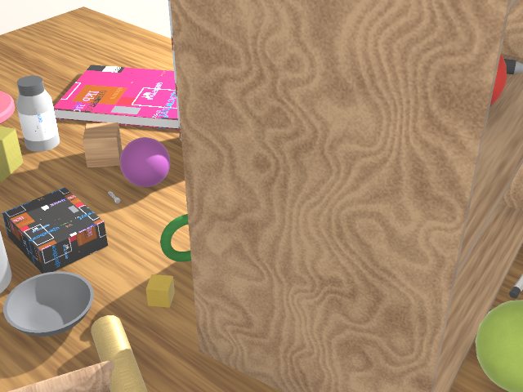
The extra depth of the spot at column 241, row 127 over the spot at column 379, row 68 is 7.5 cm.
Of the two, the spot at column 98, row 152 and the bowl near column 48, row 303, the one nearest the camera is the bowl near column 48, row 303.
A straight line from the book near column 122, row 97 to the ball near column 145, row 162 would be 22.1 cm long.
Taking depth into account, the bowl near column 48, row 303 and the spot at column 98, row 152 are 23.9 cm apart.
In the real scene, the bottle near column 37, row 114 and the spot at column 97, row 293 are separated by 28.8 cm, point to point.
